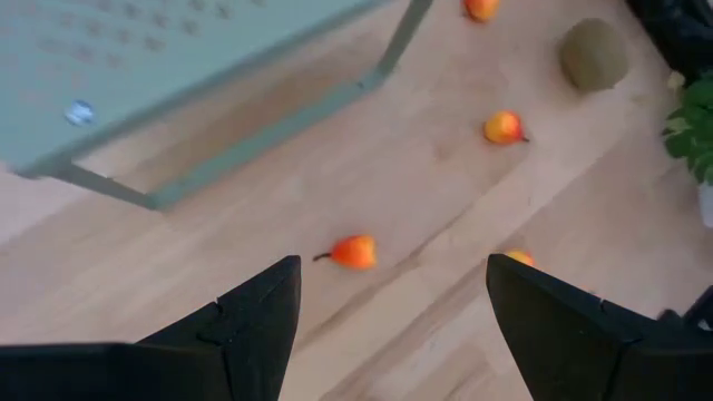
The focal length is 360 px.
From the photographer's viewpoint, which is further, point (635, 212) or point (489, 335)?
point (635, 212)

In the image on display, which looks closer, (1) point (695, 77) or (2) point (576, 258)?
(2) point (576, 258)

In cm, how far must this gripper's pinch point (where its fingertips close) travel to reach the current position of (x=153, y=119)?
11.8

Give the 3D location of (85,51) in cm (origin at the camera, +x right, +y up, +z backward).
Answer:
(-10.5, 5.9, -13.7)

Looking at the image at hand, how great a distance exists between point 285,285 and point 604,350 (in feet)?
0.218

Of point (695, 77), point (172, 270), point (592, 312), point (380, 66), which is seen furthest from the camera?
point (695, 77)

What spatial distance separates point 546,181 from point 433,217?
128mm

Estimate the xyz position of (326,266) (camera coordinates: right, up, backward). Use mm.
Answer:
(-27, -52, -300)

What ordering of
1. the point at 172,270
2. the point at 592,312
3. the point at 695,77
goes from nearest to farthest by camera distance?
the point at 592,312 → the point at 172,270 → the point at 695,77

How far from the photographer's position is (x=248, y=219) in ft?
0.953

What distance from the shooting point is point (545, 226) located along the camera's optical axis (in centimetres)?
35.1

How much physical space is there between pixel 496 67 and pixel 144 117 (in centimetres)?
32.7

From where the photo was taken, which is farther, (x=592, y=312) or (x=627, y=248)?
(x=627, y=248)

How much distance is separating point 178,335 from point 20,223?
28.8 cm

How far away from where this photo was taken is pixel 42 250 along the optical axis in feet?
0.842

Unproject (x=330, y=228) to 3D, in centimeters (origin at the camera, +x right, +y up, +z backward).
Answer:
(-2.4, -2.1, -30.4)

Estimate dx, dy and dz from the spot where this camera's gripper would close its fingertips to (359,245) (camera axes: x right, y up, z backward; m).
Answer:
(-0.010, -0.013, -0.172)

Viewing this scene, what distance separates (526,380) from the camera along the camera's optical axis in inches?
3.41

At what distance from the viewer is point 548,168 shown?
1.180 feet

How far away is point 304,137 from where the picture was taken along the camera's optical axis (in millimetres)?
308

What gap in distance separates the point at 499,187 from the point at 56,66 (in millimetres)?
327

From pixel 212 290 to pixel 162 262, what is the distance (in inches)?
1.69

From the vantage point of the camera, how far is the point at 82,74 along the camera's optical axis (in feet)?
0.447

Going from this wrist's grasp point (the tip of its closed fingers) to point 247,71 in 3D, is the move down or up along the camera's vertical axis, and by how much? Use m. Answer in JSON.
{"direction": "up", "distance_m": 0.078}

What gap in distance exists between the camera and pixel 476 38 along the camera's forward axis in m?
0.358

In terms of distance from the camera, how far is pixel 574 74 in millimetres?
368

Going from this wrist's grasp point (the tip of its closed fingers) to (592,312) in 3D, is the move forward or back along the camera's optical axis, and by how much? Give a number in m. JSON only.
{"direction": "back", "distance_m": 0.041}
